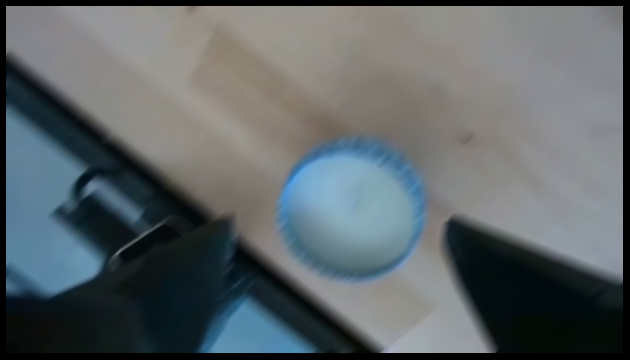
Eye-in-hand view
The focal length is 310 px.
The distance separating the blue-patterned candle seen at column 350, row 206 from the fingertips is 2.4 centimeters.
